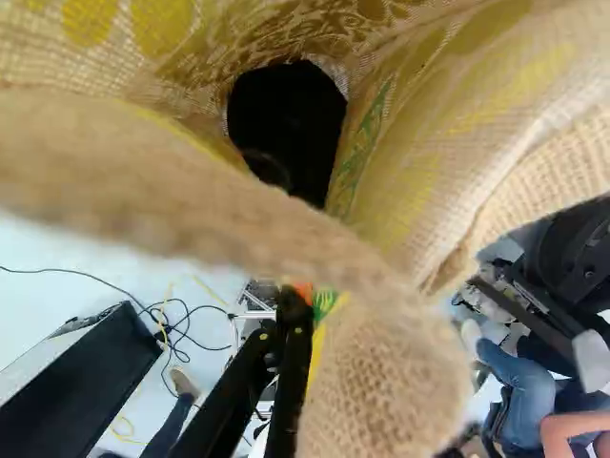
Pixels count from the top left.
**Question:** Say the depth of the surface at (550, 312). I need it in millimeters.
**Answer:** 600 mm

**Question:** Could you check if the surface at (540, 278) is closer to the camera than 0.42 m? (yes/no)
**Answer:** no

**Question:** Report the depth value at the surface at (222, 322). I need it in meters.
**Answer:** 1.260 m

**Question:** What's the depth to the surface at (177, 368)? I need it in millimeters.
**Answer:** 1284 mm

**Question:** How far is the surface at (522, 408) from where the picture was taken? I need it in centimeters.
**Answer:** 76.4 cm

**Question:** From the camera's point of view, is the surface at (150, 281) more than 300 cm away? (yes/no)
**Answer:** no

